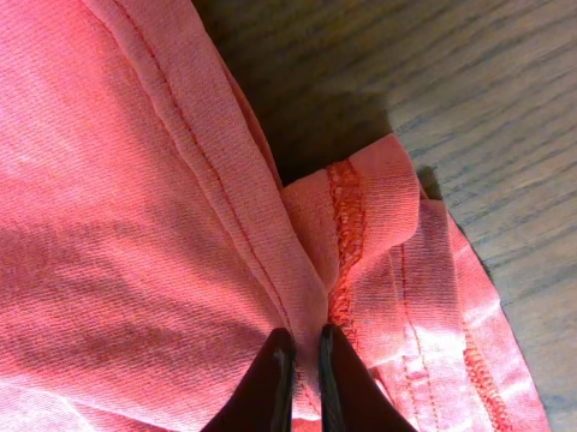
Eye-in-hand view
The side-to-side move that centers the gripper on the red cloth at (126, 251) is two inches to the left.
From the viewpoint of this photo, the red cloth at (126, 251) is four inches away.
